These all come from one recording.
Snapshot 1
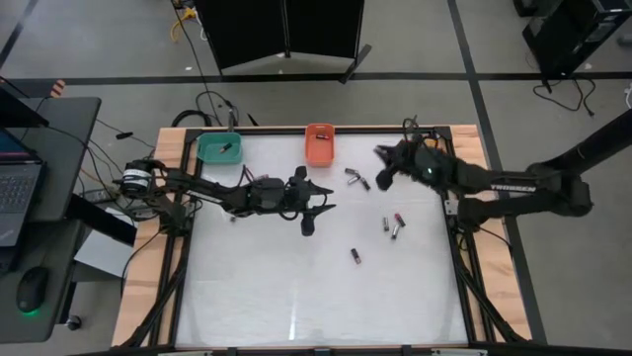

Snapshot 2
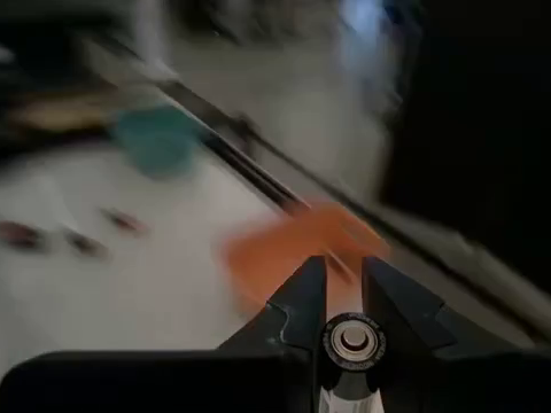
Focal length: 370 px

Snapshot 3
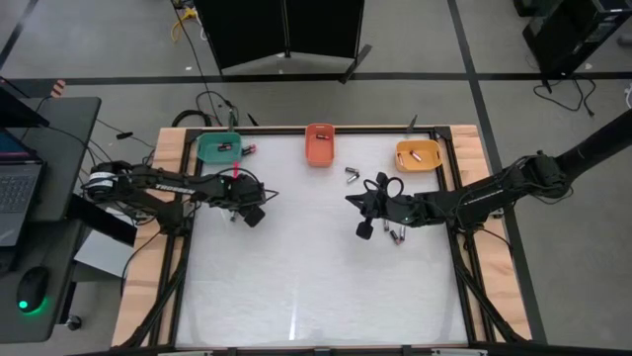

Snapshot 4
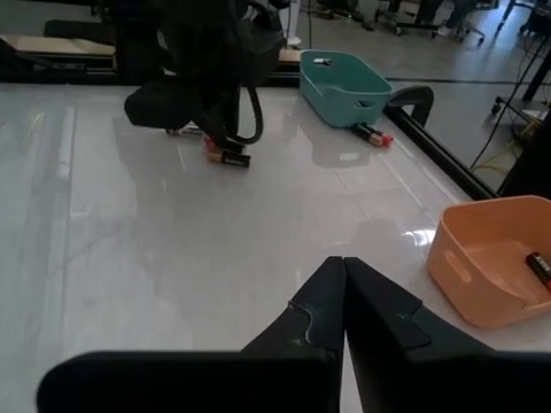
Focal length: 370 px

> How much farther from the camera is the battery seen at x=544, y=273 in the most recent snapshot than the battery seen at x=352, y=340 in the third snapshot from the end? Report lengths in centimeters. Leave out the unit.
25.4
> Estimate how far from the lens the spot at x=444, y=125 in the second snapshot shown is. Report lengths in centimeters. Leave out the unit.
121.8
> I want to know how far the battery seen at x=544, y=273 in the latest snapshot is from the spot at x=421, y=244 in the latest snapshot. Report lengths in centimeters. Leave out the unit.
11.6
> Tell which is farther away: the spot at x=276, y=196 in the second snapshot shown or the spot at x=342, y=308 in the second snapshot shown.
spot at x=276, y=196 in the second snapshot shown
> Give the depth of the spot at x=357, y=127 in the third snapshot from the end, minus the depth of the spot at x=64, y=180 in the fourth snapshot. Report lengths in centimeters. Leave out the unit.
218.5
